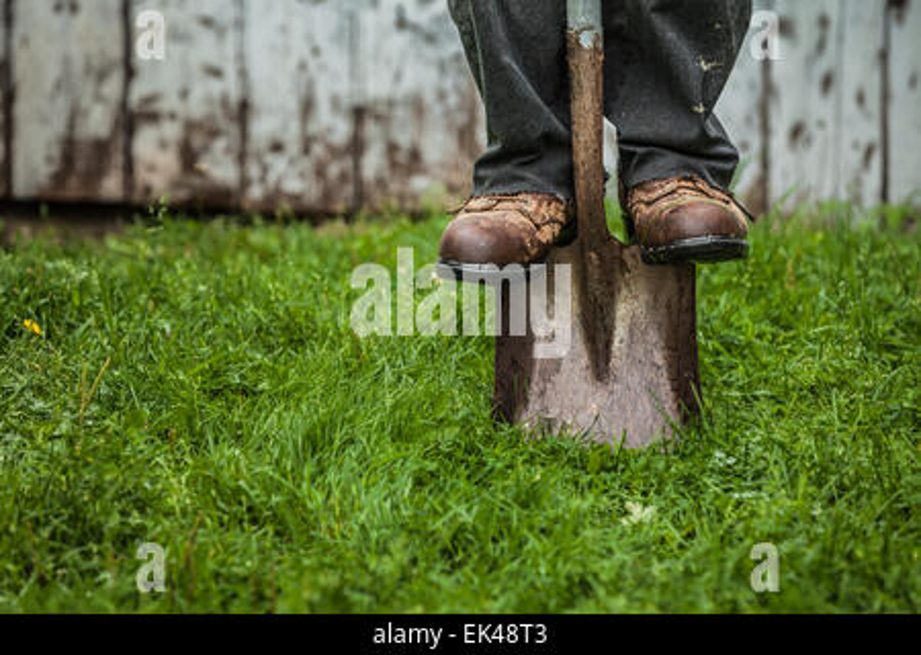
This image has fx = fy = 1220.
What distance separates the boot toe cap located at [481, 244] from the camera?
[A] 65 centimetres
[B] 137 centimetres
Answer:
[B]
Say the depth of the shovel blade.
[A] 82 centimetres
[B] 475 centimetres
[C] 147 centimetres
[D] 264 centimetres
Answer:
[C]
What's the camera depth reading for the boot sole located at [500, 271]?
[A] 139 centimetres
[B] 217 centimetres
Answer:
[A]
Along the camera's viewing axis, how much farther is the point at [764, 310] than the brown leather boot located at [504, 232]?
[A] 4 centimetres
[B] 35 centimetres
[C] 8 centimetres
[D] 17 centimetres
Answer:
[B]
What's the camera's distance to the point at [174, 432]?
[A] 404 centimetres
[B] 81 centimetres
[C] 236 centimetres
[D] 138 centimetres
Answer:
[D]
